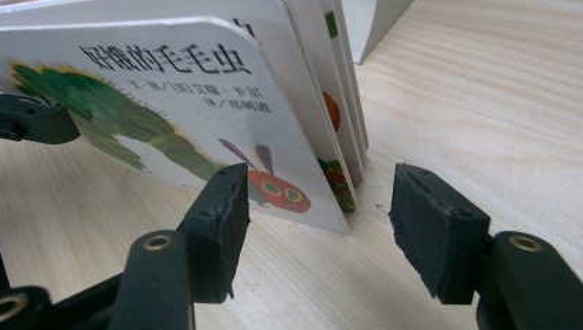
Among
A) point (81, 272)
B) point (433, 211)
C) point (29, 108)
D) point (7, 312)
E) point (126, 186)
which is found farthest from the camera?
point (126, 186)

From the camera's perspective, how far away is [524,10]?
18.7 centimetres

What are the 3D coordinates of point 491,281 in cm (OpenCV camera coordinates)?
(4.3, 2.5, 6.5)

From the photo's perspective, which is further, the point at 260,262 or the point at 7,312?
the point at 260,262

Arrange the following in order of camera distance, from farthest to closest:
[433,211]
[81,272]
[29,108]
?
[81,272] → [29,108] → [433,211]

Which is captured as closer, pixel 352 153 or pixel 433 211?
pixel 433 211

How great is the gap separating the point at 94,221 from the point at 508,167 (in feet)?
0.85

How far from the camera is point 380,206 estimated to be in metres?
0.16

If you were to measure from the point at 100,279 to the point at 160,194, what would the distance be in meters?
0.06

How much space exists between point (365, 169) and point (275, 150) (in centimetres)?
7.3

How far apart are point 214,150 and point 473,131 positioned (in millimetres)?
134

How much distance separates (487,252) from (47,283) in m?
0.26

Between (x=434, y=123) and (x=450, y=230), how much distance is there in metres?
0.12

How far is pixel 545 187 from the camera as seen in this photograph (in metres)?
0.14

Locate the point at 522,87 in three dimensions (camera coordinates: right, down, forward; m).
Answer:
(0.126, -0.042, 0.166)

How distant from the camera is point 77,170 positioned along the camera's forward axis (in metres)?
0.25

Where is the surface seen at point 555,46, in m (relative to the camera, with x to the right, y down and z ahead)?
(0.147, -0.067, 0.170)

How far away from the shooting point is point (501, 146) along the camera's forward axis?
15.5 cm

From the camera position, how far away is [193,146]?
5.58 inches

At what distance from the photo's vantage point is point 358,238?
15.7cm

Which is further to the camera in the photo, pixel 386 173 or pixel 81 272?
pixel 81 272

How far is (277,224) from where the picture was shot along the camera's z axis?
17.5 cm

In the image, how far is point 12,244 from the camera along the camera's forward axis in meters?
0.24
